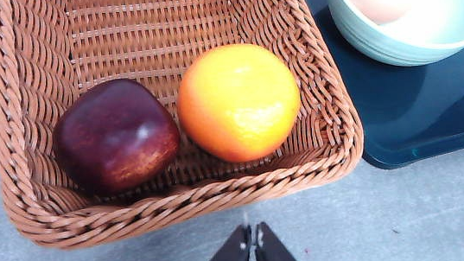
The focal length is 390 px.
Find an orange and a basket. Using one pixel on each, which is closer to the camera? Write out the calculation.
Orange: at (238, 93), depth: about 22.8 cm
Basket: at (67, 35), depth: about 29.3 cm
Depths: 22.8 < 29.3
Closer to the camera: orange
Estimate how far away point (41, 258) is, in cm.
23.7
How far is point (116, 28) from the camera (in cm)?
30.4
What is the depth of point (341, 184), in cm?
29.3
